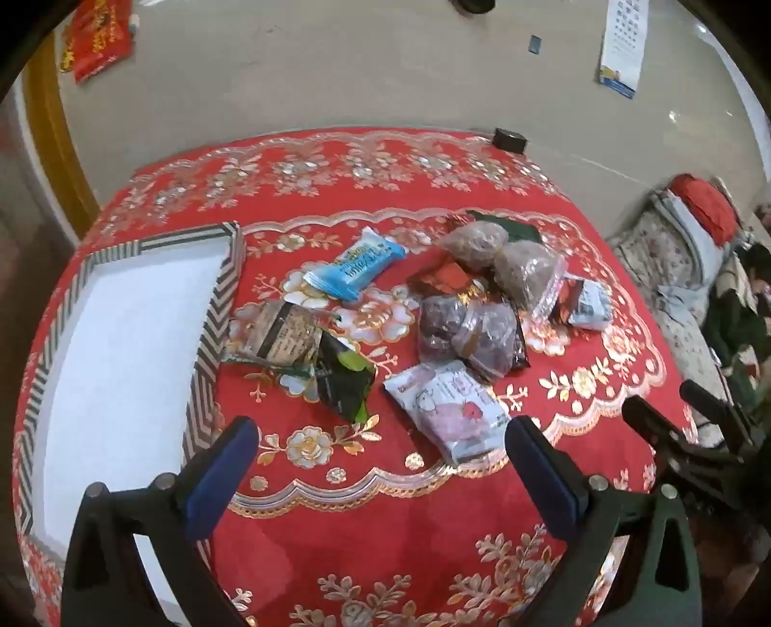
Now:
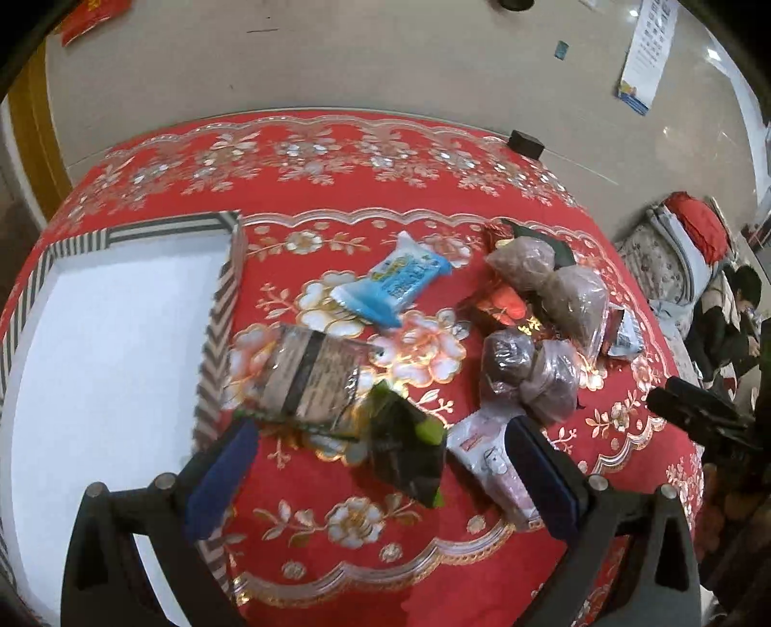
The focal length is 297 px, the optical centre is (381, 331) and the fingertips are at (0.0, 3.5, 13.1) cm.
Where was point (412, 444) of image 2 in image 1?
[338, 369]
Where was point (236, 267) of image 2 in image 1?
[235, 263]
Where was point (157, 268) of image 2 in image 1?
[177, 268]
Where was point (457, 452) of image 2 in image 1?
[394, 393]
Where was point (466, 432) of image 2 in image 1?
[405, 380]
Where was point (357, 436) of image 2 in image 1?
[308, 373]
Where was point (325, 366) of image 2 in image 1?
[291, 325]
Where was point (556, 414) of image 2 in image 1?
[492, 367]
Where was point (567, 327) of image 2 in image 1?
[514, 295]
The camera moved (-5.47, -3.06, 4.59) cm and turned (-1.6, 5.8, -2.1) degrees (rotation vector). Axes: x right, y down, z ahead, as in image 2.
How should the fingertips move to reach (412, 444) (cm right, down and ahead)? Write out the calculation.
Match in image 1: (338, 369)
Lens distortion: small
Without the rotation = (338, 369) rotated by (1.6, -5.8, 2.1) degrees = (306, 359)
Parallax in x = 306 − 412 = -106 px
Pixels from centre = 306 − 381 = -75 px
Depth = (focal length × move right − pixels from centre × move ahead) ÷ parallax = (297 × (-5.47) − (-75) × 4.59) ÷ (-106) = (-1624.59 − (-344.25)) ÷ (-106) = -1280.34 ÷ (-106) = 12.1 cm
Right of the camera ≈ 1.4 cm
Down from the camera ≈ 4.8 cm
From the fingertips = (right, down, depth) − fingertips = (1.4, 4.8, 12.1) − (0.0, 3.5, 13.1) = (1.4, 1.3, -1.0) cm
Between the fingers? maybe
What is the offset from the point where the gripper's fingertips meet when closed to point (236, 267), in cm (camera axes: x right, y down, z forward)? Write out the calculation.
Match in image 1: (235, 263)
Lens distortion: too large to triangulate
Estimated depth ≈ 16.9 cm
Right of the camera ≈ -9.2 cm
Down from the camera ≈ -4.0 cm
From the fingertips = (right, down, depth) − fingertips = (-9.2, -4.0, 16.9) − (0.0, 3.5, 13.1) = (-9.2, -7.5, 3.8) cm
Between the fingers? no
